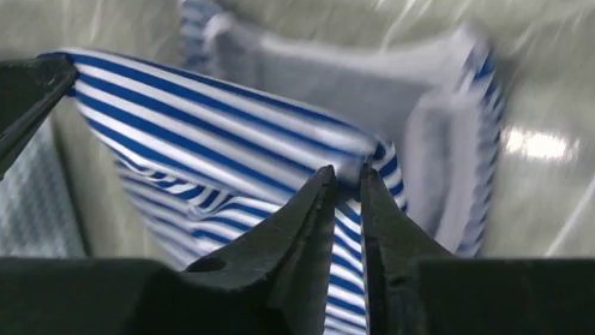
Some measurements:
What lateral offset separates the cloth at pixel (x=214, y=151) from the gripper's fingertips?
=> It comes to 5.8 cm to the left.
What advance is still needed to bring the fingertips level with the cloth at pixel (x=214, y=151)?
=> 3.4 cm from the fingertips.
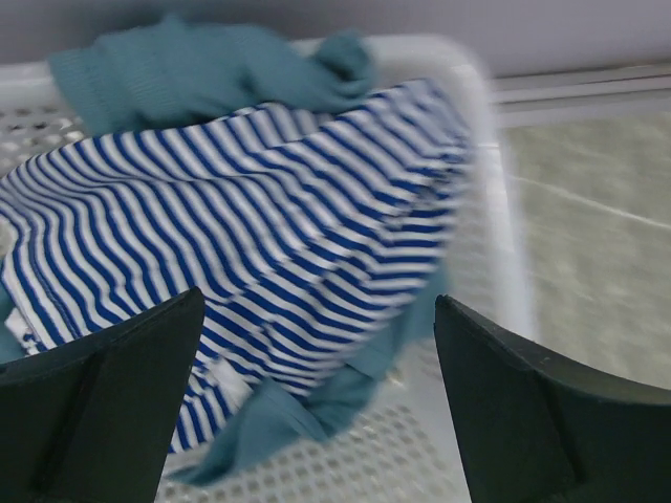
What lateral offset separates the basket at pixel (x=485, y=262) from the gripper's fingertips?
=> It comes to 9.0 cm to the right.
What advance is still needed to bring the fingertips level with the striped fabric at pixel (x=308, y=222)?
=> 6.0 cm from the fingertips.
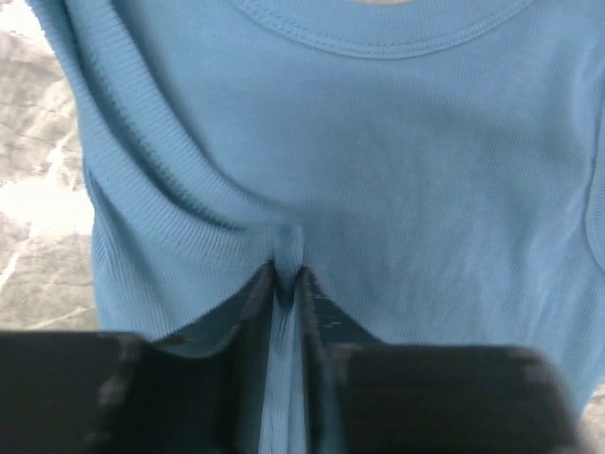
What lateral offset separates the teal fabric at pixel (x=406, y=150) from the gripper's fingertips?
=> It comes to 5.0 cm to the right.
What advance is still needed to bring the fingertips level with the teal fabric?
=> 4.4 cm from the fingertips.
